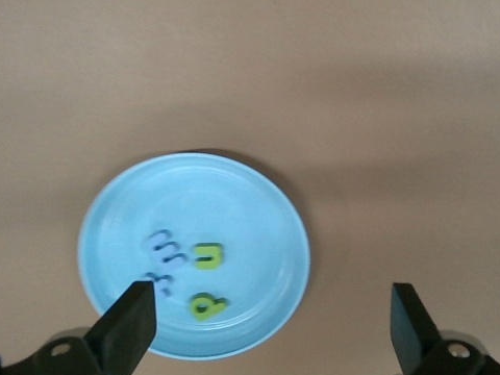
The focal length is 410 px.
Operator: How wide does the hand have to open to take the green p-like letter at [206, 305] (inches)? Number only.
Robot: 1.1
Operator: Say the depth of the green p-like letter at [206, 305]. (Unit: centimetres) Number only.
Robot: 38.8
